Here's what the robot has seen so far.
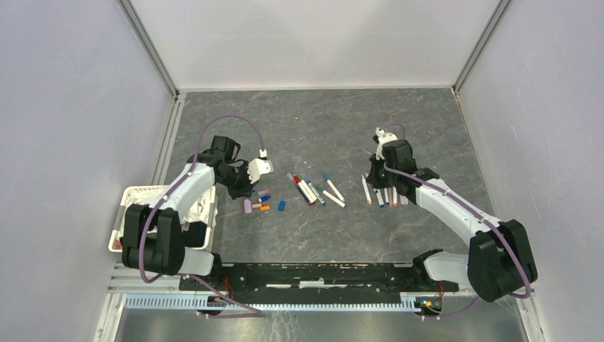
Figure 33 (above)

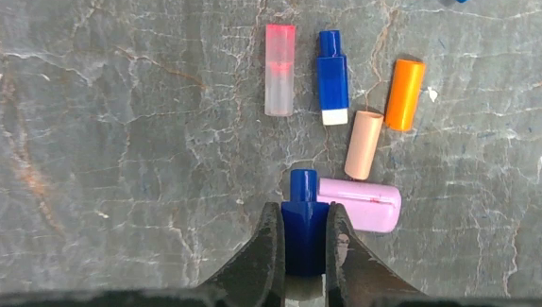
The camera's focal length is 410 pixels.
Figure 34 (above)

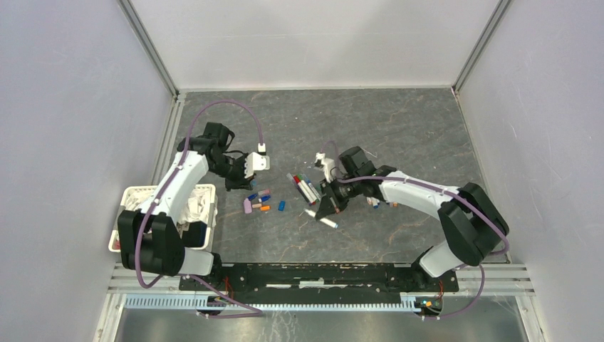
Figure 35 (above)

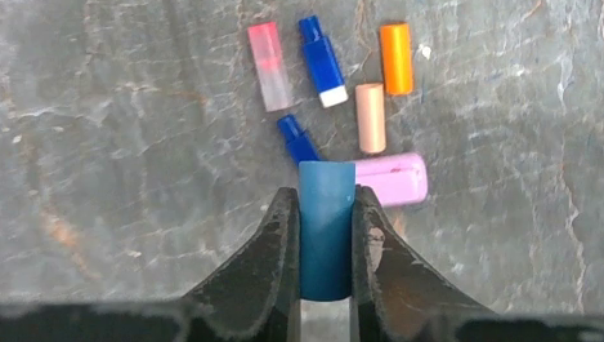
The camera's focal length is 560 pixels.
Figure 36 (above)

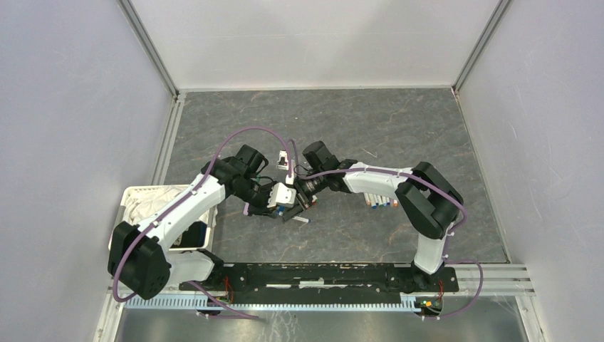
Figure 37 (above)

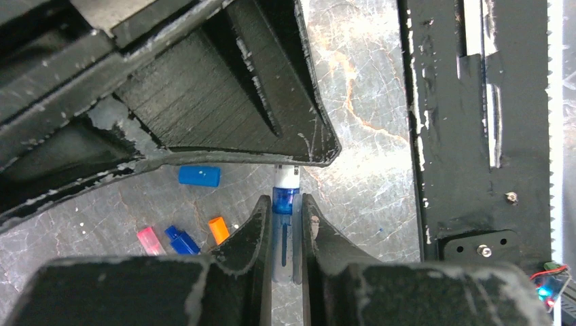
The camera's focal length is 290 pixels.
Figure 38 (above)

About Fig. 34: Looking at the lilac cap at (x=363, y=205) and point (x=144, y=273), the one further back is point (x=144, y=273).
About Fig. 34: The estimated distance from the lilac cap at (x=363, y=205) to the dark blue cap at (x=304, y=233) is 3.2 inches.
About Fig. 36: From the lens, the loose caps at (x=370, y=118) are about 9.8 inches away.
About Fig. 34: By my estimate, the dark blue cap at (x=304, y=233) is 4.4 inches from the camera.
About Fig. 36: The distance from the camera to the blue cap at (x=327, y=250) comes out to 4.8 inches.
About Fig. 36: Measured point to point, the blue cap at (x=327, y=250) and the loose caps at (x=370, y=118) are 5.3 inches apart.
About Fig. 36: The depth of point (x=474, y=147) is 10.2 inches.
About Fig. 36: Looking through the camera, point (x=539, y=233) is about 10.6 inches away.
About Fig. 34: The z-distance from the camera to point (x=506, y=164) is 7.4 inches.
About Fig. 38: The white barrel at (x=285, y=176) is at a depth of 4.9 inches.
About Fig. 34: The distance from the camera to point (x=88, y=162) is 8.3 inches.
